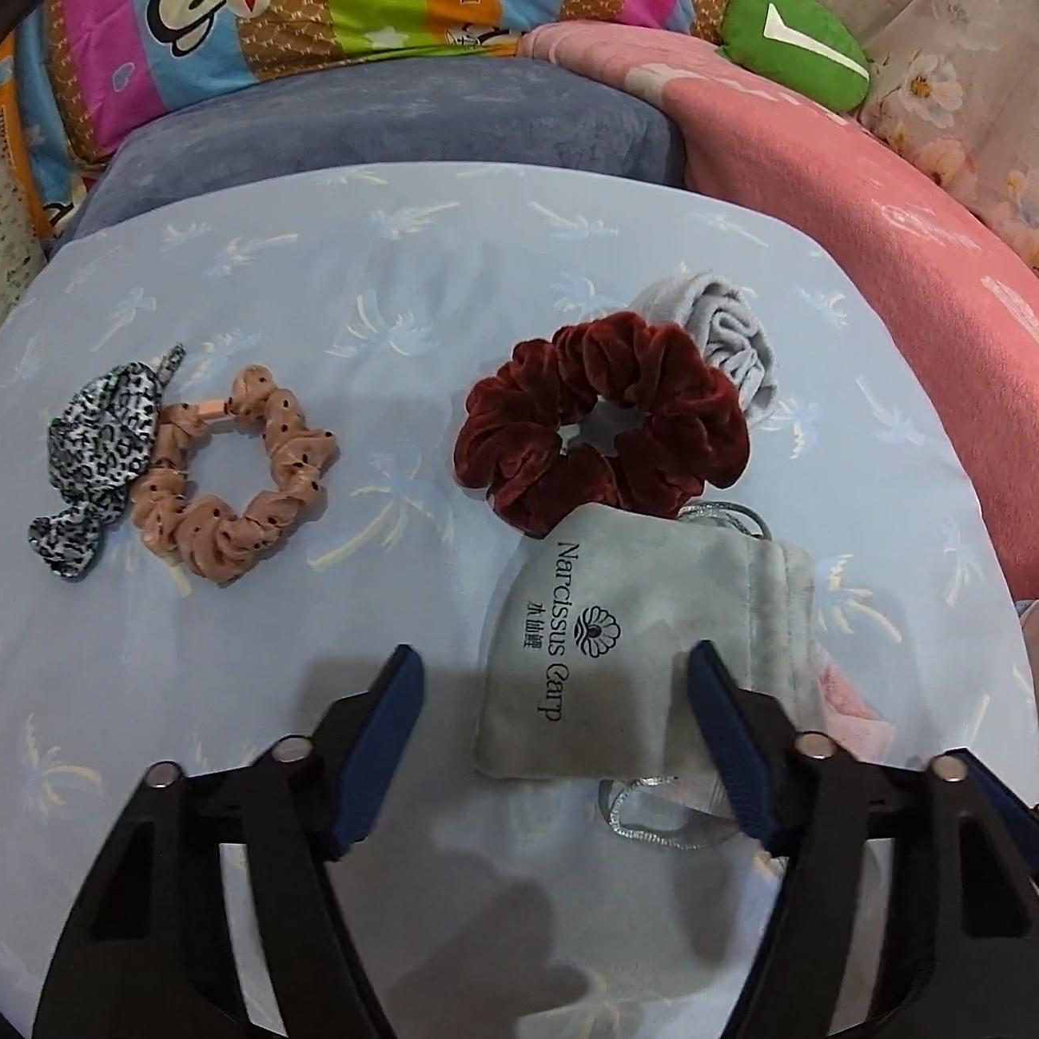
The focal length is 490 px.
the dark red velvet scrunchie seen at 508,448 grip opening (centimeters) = 5
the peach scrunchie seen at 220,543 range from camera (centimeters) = 12
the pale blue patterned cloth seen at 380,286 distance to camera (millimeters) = 191
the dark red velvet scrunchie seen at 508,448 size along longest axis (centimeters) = 8
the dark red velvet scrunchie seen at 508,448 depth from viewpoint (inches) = 5
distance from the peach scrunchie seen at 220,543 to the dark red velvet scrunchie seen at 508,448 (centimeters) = 9
